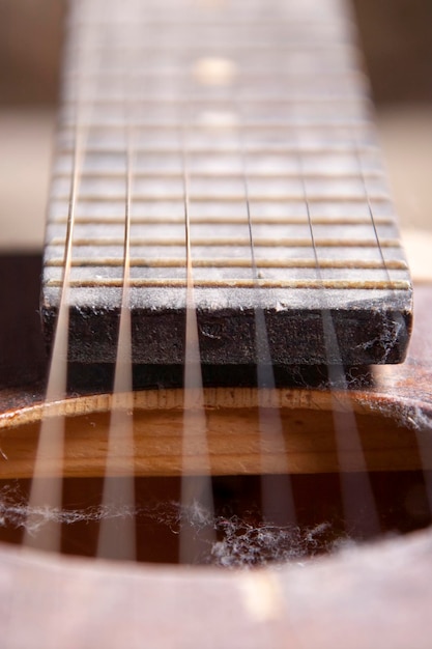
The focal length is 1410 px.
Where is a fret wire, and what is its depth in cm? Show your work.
Pixel: (235, 284)
Endpoints: (46, 284), (409, 284)
Span in pixels = 409 − 46 = 363 px
Actual span ≈ 5.6 cm
Distance = focal length × actual span ÷ span in pixels = 1410 × 5.6 ÷ 363 = 21.8 cm
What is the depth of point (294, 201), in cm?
24.1
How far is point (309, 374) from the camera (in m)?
0.220
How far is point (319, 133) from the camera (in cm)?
26.3
